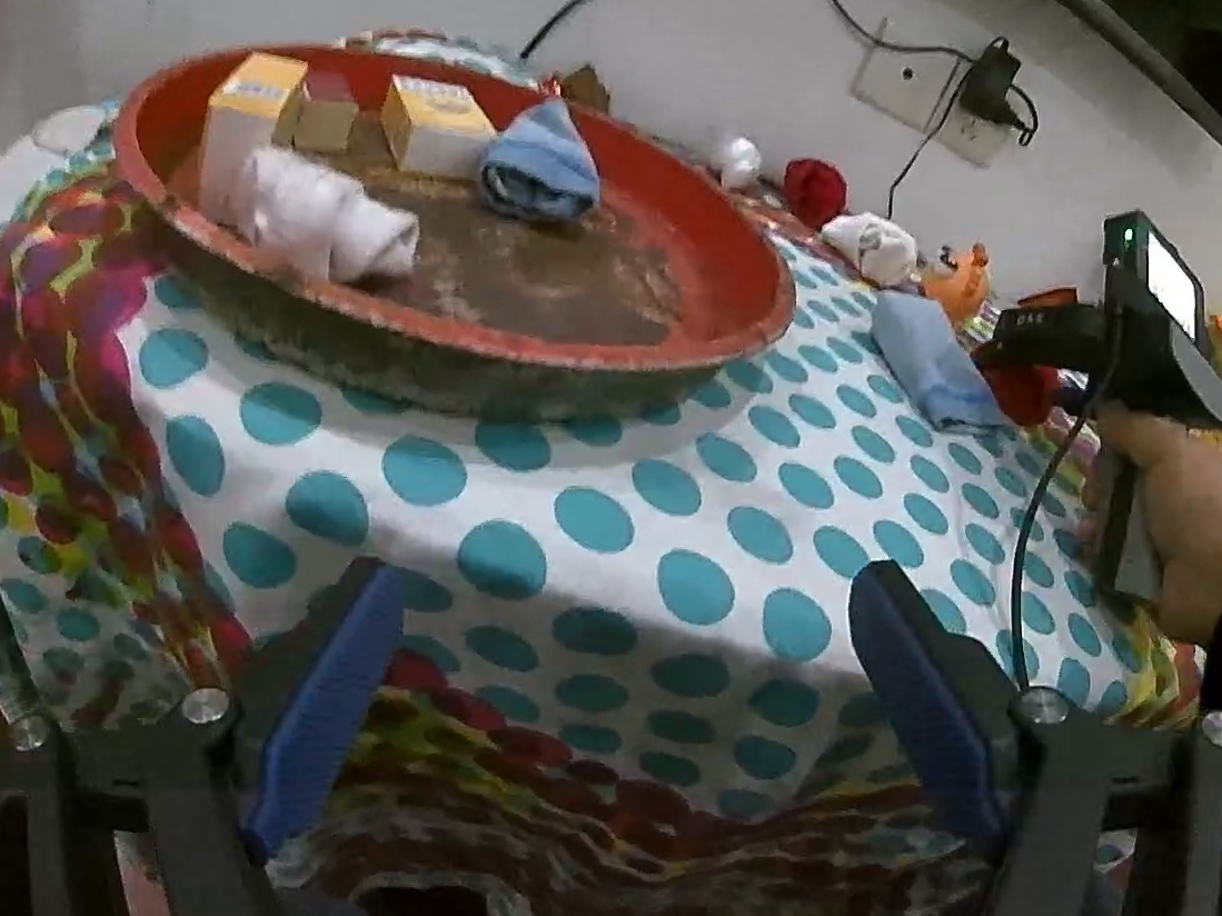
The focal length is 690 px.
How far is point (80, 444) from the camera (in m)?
0.197
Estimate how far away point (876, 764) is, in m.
0.228
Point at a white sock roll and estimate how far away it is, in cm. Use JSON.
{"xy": [325, 218], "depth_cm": 21.3}
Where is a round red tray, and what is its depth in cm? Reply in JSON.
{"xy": [744, 272], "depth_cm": 34.9}
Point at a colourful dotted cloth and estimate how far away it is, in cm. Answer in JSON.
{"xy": [525, 496], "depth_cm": 19.4}
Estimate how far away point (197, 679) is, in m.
0.244
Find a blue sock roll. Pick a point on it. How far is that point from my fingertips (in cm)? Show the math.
Where the fingertips would meet: at (621, 552), depth ≈ 13.1 cm
Blue sock roll: at (538, 172), depth ≈ 32.8 cm
Forward = object depth - fingertip depth = 32.8 - 13.1 = 19.7 cm
Right of the fingertips ≈ -4.2 cm
Down from the fingertips ≈ -13.5 cm
Distance = sqrt(forward^2 + right^2 + down^2) = sqrt(19.7^2 + (-4.2)^2 + (-13.5)^2) = 24.2 cm
